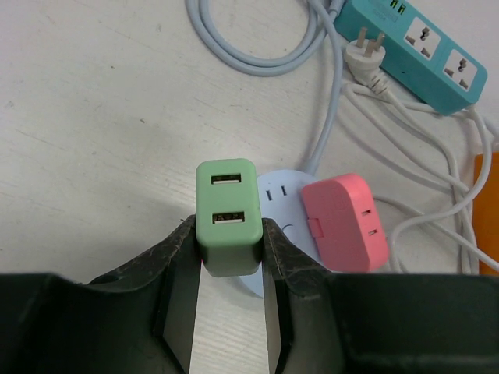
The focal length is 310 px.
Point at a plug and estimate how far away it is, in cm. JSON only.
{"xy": [229, 230], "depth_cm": 11.5}
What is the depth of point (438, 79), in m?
0.287
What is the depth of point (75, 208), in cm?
21.7
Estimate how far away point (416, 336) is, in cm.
3.0
